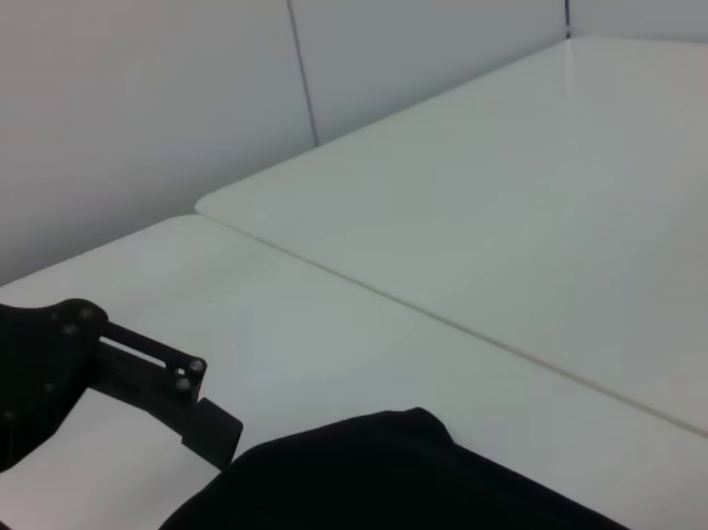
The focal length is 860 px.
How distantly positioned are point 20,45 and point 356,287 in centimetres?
39.4

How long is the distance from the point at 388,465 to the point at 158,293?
0.32 m

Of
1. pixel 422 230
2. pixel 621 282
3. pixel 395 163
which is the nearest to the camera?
pixel 621 282

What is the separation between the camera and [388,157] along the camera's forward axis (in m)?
0.87

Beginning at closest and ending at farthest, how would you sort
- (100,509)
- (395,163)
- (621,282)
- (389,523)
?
(389,523), (100,509), (621,282), (395,163)

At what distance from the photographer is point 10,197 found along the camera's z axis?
81.7 centimetres

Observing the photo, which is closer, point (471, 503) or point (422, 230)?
point (471, 503)

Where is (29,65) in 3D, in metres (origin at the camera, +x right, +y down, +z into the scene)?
(-0.292, -0.180, 0.787)

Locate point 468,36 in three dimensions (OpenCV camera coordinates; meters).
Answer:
(0.141, -0.283, 1.073)

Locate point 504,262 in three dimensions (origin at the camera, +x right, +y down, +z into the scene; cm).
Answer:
(10.9, -0.2, 62.9)

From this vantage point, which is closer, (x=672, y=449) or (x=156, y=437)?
(x=672, y=449)

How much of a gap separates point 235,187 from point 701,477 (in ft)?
1.89

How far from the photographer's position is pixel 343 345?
0.56m

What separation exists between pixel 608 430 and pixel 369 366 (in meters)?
0.15

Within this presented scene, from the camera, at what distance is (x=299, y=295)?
0.64 meters

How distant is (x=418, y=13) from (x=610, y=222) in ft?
1.51

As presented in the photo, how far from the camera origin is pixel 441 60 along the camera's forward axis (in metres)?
1.06

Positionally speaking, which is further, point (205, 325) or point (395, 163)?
point (395, 163)

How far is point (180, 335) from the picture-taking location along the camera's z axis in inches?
24.22

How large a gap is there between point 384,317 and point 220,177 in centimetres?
40.6

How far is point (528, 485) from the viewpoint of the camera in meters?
0.41

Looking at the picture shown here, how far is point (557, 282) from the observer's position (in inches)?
23.25

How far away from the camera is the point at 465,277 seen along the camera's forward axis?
617 mm
